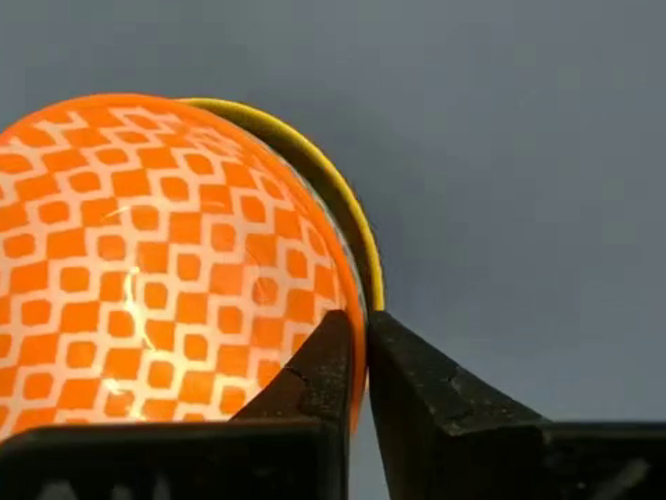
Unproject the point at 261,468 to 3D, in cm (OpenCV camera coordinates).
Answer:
(-0.6, 1.8, 3.5)

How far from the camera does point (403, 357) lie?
0.259ft

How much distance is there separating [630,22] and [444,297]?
4.85 inches

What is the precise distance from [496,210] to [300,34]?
112 millimetres

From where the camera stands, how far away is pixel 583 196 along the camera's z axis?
0.579 ft

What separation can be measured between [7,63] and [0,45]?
1.0cm

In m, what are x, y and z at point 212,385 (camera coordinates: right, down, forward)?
(-0.039, 0.043, 0.142)

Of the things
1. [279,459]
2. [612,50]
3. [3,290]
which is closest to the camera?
[279,459]

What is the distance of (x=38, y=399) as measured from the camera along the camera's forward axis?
129mm

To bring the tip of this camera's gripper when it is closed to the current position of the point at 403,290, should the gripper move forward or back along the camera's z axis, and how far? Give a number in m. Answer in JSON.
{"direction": "forward", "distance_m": 0.078}

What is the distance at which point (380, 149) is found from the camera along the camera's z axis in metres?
0.189

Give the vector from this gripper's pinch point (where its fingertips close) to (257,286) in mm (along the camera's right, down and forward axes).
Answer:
(-30, -8, 33)

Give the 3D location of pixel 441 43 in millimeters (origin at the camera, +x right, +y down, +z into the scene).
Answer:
(44, -83, 183)

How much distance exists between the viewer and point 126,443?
0.034 meters

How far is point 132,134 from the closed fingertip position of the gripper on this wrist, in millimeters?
80

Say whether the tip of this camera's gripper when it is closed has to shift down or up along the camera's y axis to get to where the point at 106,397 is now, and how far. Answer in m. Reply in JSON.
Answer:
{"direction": "down", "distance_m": 0.026}

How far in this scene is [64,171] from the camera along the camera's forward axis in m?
0.127

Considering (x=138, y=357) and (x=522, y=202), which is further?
(x=522, y=202)

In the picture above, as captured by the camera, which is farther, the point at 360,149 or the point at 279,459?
the point at 360,149

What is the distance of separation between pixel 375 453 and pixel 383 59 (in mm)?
167

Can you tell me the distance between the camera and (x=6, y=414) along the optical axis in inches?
4.79

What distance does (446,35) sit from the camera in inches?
7.19

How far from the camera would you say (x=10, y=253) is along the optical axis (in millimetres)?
130

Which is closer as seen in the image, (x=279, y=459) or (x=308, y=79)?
(x=279, y=459)

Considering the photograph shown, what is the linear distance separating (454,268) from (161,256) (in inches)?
4.42

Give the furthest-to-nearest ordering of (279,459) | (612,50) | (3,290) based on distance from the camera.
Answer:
(612,50)
(3,290)
(279,459)

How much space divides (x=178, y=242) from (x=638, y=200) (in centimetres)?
17.0
